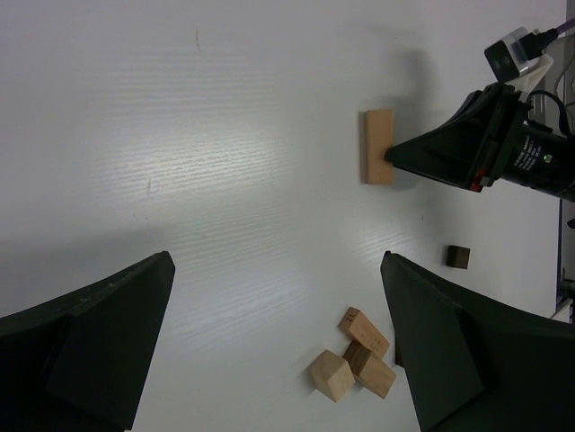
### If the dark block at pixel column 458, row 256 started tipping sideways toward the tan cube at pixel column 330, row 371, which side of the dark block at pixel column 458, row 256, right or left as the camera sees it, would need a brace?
left

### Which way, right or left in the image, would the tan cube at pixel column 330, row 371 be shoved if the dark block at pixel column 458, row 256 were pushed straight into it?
left

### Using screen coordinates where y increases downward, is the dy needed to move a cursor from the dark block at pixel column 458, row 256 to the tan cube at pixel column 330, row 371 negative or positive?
positive

